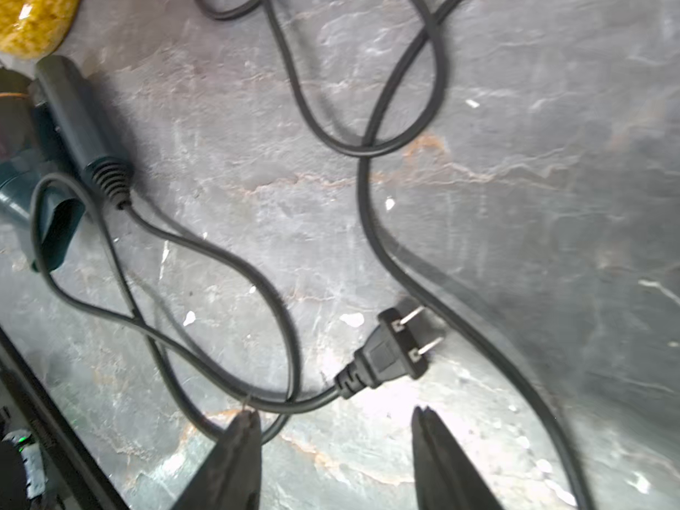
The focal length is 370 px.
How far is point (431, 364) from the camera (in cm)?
15.6
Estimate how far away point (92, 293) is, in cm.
29.3
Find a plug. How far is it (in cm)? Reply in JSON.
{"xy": [389, 358], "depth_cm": 15.5}
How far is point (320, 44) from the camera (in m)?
0.196
